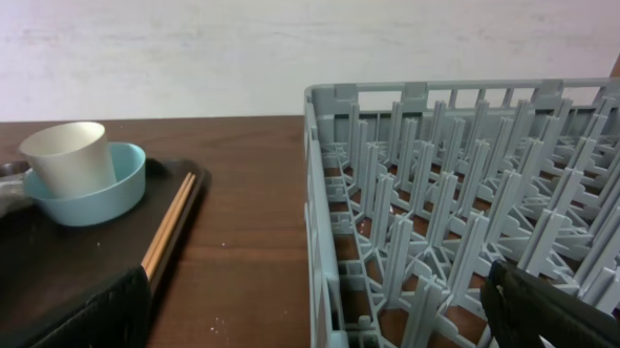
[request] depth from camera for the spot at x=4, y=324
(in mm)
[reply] Around 264 mm.
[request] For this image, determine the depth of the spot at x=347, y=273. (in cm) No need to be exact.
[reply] 29 cm.
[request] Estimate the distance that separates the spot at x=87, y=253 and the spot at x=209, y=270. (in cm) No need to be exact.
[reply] That's roughly 12 cm.
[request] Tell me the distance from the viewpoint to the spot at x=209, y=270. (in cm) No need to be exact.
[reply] The camera is 31 cm from the spot at x=209, y=270.
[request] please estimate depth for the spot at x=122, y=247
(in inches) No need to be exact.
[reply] Estimated at 13 in.
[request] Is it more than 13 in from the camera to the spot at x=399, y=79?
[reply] yes
